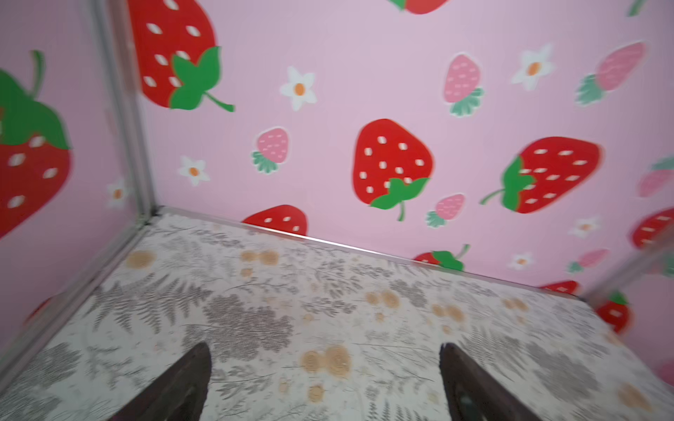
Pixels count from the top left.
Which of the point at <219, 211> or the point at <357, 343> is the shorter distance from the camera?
The point at <357, 343>.

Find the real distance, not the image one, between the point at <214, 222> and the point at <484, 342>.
0.602m.

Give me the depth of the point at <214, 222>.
0.518m.

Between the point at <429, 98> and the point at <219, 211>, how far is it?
0.484m.

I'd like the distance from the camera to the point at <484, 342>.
0.463m.

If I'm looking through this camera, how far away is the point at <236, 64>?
0.389m.

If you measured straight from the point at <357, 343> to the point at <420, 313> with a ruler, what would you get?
0.160m.

